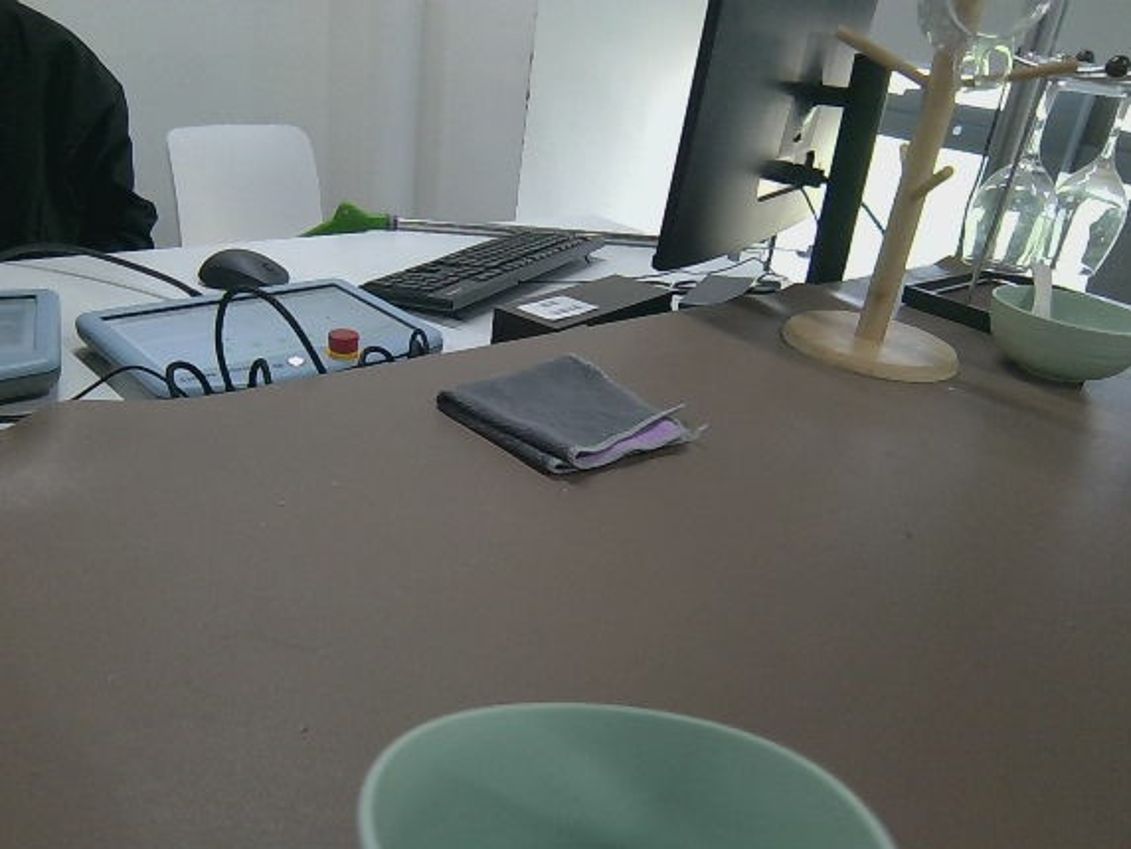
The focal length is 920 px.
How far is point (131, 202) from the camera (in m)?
1.40
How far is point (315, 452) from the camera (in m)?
0.53
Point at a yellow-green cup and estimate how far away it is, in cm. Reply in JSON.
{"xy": [558, 826], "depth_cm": 16.0}
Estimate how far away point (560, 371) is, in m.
0.65
